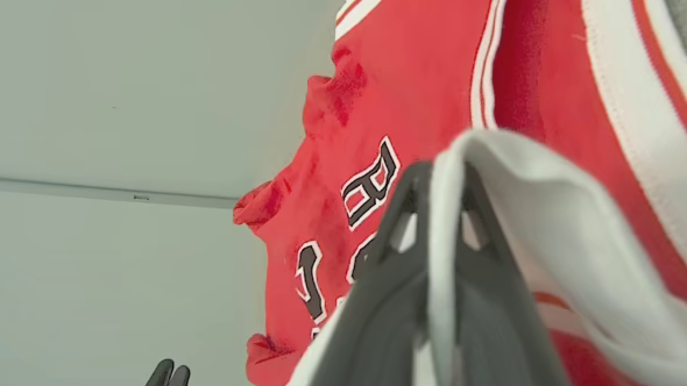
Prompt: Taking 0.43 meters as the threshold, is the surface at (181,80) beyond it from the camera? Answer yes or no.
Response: Yes

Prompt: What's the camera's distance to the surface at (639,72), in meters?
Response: 0.117 meters

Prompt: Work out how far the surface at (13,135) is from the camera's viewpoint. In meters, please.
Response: 1.145 meters

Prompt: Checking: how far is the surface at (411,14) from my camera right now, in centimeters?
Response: 21.5 centimeters

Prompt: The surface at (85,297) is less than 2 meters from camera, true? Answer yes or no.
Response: Yes

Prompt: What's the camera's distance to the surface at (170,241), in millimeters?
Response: 1364 millimeters

